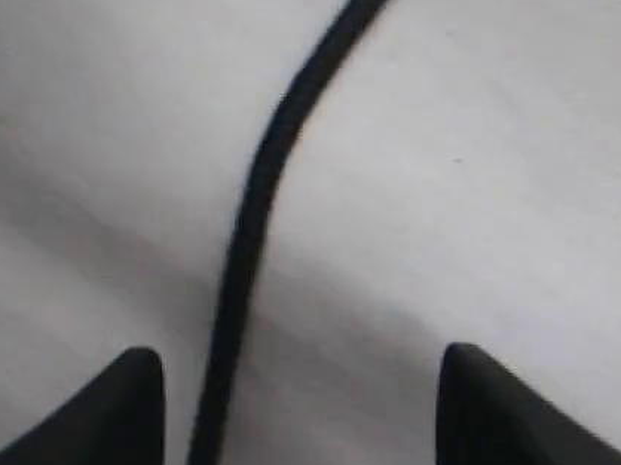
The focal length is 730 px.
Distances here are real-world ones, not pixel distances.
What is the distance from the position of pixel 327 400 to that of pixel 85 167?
0.077 metres

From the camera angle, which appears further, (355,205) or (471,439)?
(355,205)

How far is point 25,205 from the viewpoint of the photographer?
16.7 centimetres

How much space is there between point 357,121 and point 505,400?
0.084m

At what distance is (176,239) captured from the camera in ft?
0.546

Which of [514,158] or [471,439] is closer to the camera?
[471,439]

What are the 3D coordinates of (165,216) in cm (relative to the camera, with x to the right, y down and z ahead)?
(-3.3, -0.4, 16.6)

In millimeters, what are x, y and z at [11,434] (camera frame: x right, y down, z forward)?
(-69, 47, 168)

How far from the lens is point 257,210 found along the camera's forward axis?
16.5 cm

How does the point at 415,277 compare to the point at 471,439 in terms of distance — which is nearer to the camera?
the point at 471,439

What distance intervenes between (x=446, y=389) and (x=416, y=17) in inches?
3.48

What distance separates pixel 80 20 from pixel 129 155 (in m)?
0.033

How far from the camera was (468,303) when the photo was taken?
0.544 ft

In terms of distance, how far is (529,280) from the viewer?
0.543 feet

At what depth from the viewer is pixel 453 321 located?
16.6 cm

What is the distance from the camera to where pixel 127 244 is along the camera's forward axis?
0.546ft

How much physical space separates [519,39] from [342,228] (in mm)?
57

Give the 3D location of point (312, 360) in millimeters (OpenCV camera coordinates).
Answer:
(0, 29, 166)

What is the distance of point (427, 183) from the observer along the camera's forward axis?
165 millimetres

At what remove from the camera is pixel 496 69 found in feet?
0.541

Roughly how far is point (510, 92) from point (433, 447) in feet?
0.266
